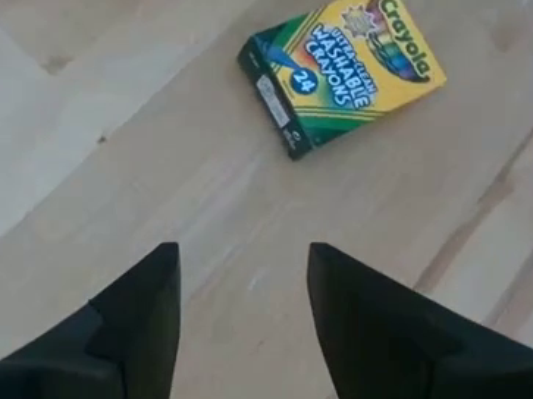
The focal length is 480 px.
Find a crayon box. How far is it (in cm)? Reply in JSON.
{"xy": [342, 66], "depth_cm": 26.5}
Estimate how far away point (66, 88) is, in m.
0.265
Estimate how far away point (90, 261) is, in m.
0.252
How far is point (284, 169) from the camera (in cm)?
27.8
